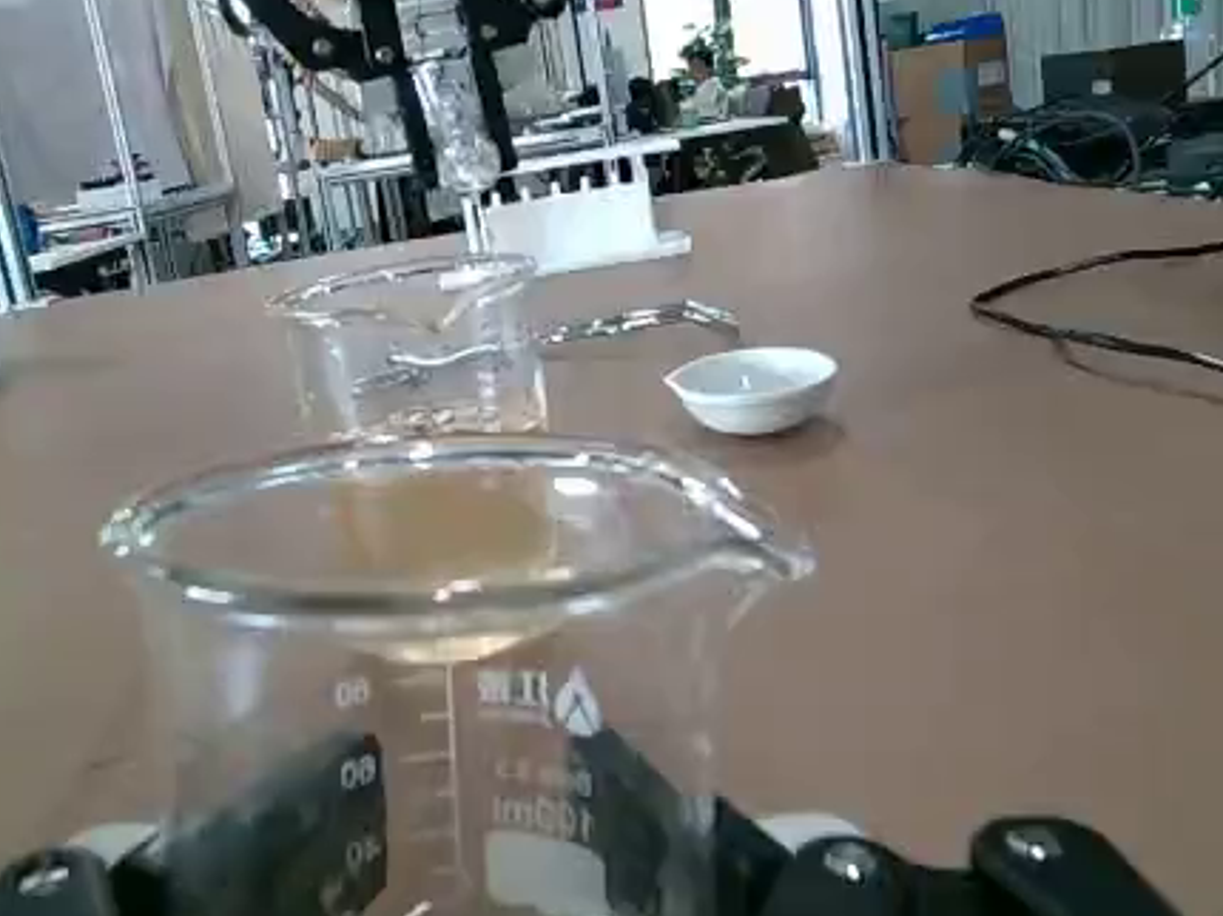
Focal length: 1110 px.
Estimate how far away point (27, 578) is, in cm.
41.4
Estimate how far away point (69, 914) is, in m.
0.097
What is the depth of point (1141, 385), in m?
0.431
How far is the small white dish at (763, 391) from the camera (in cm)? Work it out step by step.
Physical size: about 6.1 cm
Edge pixels: (672, 391), (829, 391)
Size in the image = 829 - 672 = 157 px
Depth = focal length * physical size / size in the image = 1110 * 6.1 / 157 = 43.1 cm
